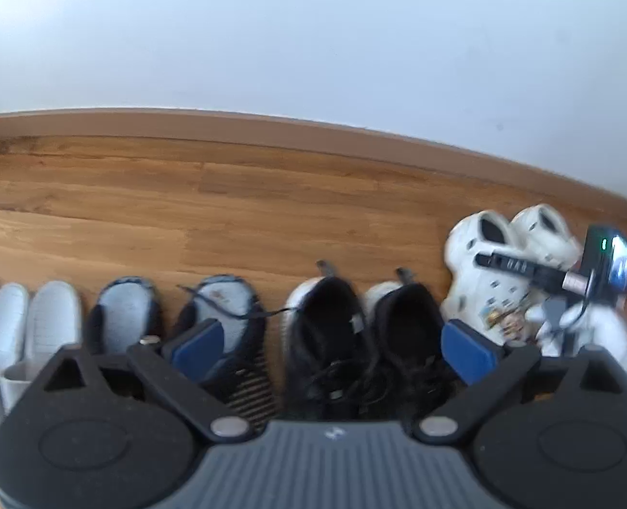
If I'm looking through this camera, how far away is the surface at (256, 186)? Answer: I'd say 526 millimeters.
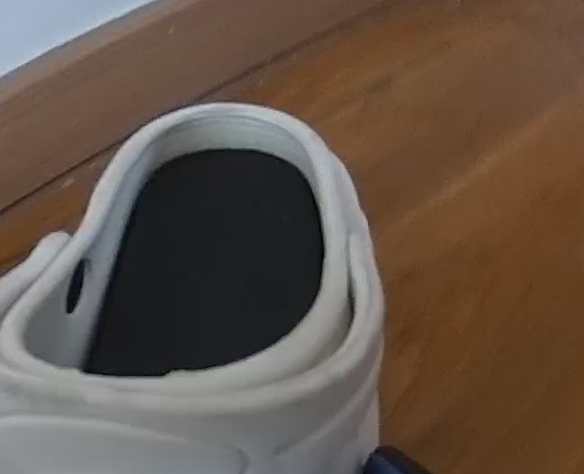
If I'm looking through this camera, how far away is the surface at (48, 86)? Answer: I'd say 261 millimeters.
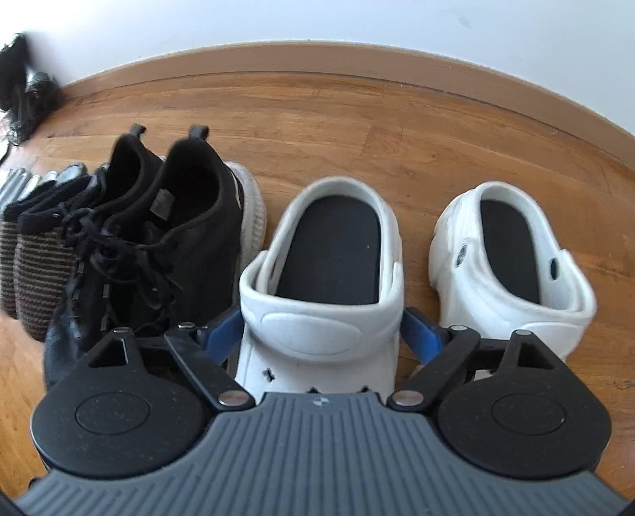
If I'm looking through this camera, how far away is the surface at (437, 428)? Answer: I'd say 46 millimeters.
